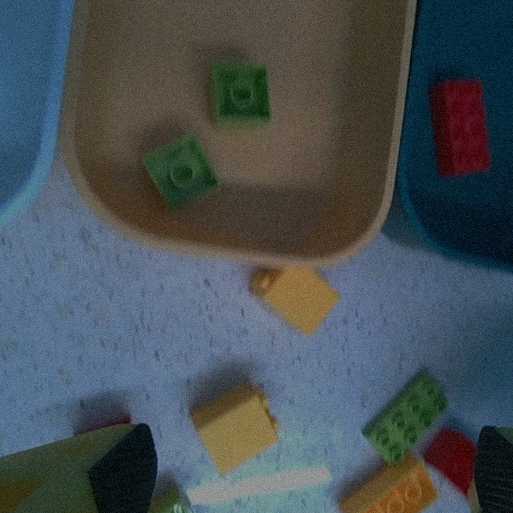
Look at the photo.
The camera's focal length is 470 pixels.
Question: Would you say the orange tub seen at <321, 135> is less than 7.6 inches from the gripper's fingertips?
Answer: nope

